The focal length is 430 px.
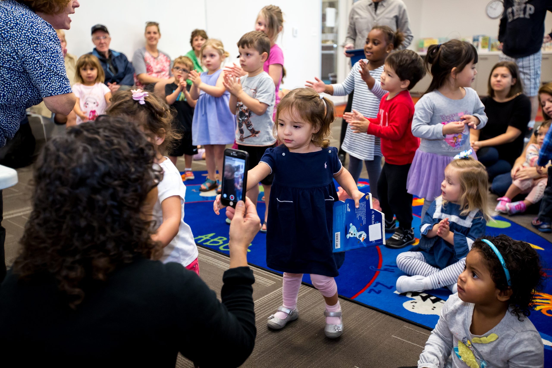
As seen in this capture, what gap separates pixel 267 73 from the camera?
2.83 m

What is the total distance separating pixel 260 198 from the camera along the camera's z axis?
11.6 feet

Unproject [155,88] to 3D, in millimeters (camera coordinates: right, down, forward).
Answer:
(-1200, -946, 4277)

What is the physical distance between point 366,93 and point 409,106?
18.2 inches

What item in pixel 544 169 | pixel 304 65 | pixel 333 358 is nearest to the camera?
pixel 333 358

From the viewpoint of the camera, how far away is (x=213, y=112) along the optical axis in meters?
3.38

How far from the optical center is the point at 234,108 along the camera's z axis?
115 inches

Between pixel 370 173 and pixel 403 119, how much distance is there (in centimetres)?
59

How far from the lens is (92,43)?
16.3ft

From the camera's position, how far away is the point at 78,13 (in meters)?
4.80

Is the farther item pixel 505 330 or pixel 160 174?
pixel 505 330

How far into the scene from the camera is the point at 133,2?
208 inches

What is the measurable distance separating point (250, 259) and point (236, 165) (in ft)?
4.39

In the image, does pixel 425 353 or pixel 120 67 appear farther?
pixel 120 67

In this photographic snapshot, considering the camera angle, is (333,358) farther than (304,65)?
No

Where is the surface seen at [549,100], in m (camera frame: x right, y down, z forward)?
(1.95, -0.60, 3.08)

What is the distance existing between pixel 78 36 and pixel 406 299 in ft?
15.0

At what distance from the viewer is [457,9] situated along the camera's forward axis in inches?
390

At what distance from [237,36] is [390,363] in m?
6.05

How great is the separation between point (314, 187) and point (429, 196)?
1.06 m

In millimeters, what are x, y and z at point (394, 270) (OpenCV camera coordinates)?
(634, 461, 2297)

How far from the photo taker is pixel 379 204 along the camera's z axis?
9.22 feet

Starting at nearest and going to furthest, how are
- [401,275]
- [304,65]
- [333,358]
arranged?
1. [333,358]
2. [401,275]
3. [304,65]
